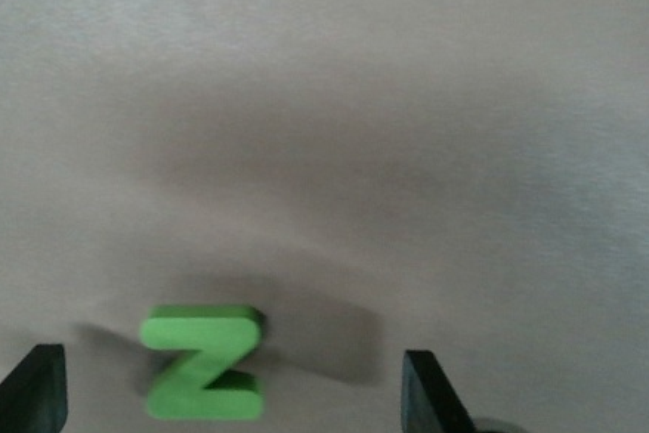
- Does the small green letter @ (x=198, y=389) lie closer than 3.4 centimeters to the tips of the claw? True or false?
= true
